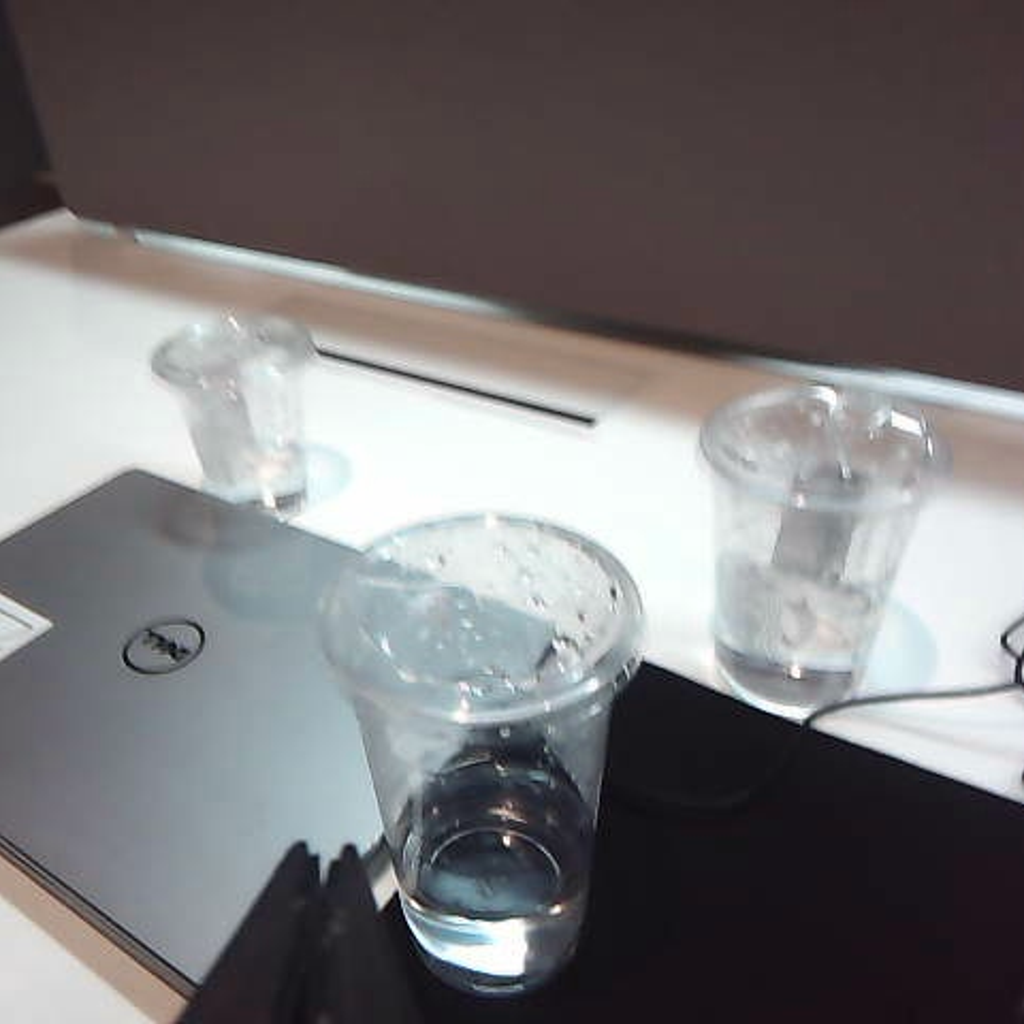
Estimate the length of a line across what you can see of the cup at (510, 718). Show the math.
True size ≈ 15.0 cm
Edges: (451, 519), (576, 938)
Size in pixels = √((576 - 451)² + (938 - 519)²) = 437 px
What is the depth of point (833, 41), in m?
0.586
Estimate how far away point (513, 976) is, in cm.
32.6
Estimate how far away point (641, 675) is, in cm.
46.1
